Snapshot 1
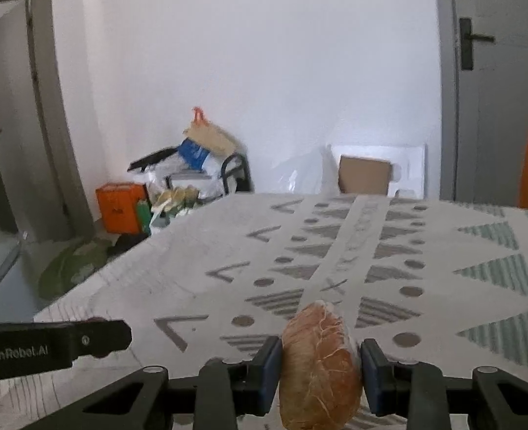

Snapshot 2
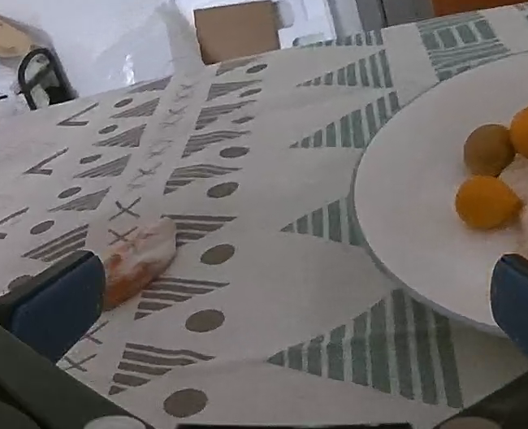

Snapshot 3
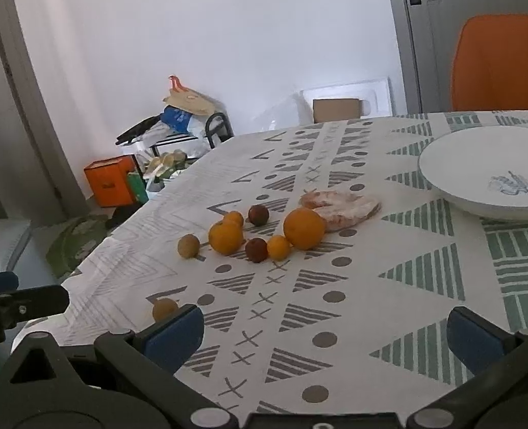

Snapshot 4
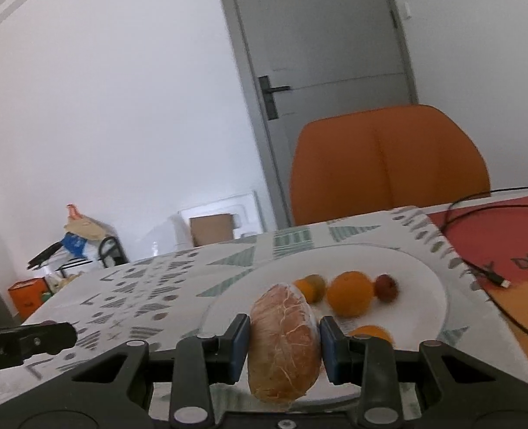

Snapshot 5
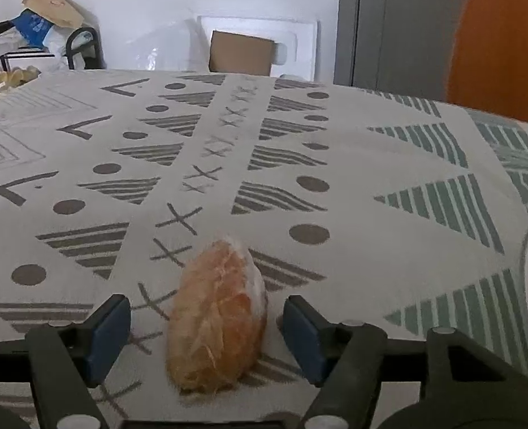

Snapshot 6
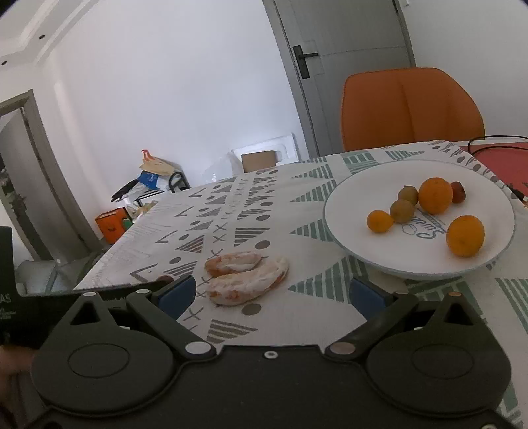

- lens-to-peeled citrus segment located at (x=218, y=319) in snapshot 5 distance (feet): 0.5
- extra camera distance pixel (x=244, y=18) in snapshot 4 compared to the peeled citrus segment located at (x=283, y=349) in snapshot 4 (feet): 4.5
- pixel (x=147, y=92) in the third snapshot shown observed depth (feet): 7.6
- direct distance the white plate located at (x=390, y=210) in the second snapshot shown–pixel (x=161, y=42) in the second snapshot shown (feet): 5.0
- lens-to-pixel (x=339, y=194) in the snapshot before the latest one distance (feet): 0.8
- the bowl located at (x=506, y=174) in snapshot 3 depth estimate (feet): 1.3
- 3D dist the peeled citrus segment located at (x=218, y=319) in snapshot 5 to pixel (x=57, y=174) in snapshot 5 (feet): 0.6
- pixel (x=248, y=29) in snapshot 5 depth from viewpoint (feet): 4.9
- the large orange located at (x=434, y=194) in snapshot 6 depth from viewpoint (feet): 0.7
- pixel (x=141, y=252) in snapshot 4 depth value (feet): 6.5
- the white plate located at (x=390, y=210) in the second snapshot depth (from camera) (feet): 0.9
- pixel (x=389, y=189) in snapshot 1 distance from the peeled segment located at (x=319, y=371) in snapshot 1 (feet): 5.4
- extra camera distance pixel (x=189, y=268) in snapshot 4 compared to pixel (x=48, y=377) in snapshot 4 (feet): 0.6
